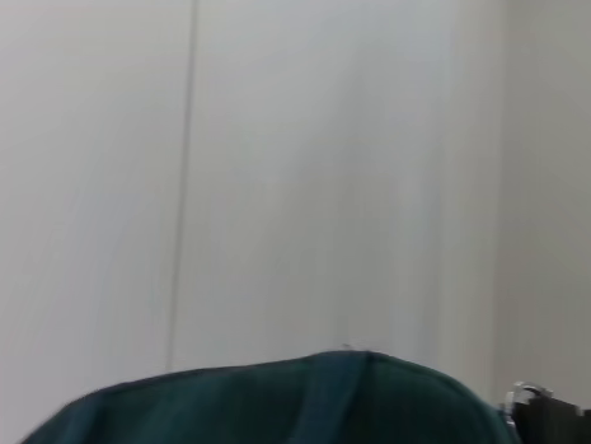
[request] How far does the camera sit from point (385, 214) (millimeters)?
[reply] Point (385, 214) sits about 1095 mm away.
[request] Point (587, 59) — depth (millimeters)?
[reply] I'd say 1659 mm.
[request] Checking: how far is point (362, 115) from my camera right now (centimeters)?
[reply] I'd say 102.2 cm.
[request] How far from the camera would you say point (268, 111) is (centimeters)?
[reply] Close to 80.2 cm.
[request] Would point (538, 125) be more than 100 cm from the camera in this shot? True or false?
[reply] True
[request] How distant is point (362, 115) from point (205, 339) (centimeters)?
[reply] About 44.4 cm apart.
